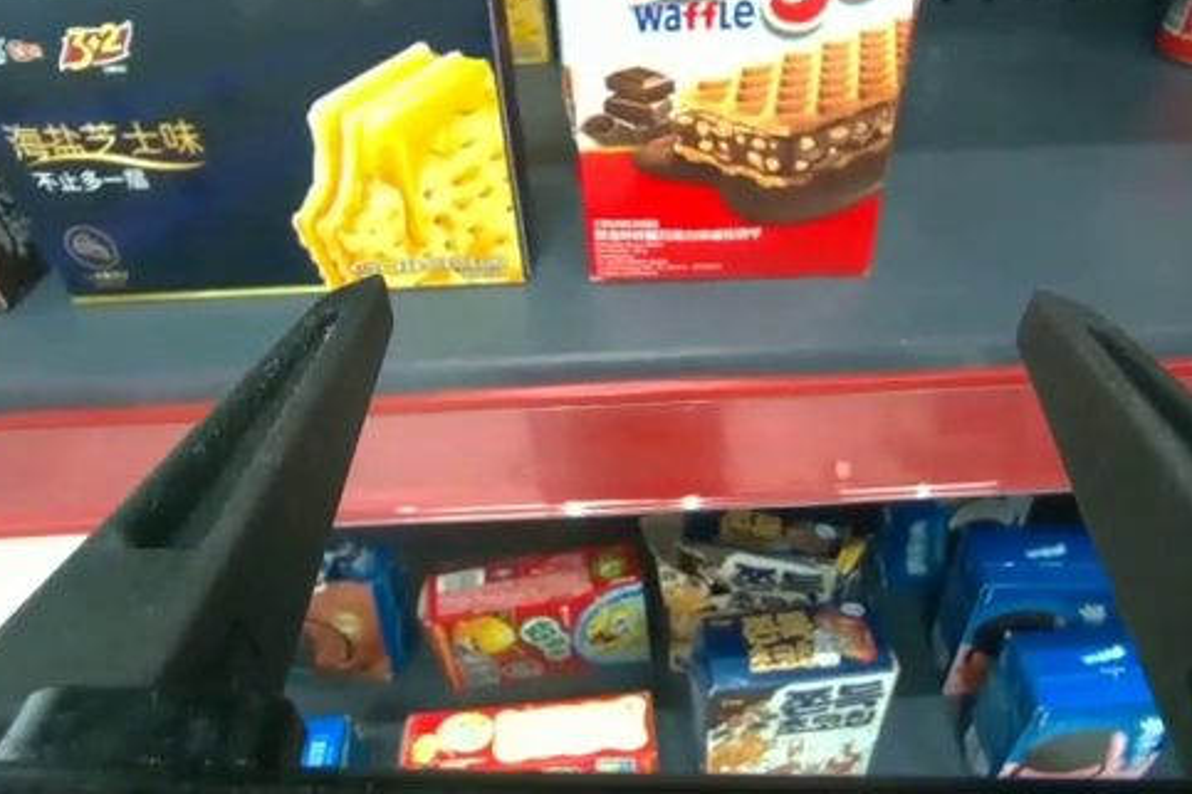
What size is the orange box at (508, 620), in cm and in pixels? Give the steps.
True size ≈ 15.6 cm
Opposite edges: (429, 633), (644, 600)
Size in the image = √((644 - 429)² + (633 - 600)²) = 218 px
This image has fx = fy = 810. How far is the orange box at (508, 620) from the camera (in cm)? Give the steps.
Distance = focal length × true size / size in the image = 810 × 15.6 / 218 = 58.0 cm
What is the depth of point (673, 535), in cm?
52.7
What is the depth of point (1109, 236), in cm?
30.0
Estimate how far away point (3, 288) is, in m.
0.29
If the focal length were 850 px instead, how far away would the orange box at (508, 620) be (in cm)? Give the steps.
Distance = focal length × true size / size in the image = 850 × 15.6 / 218 = 60.8 cm
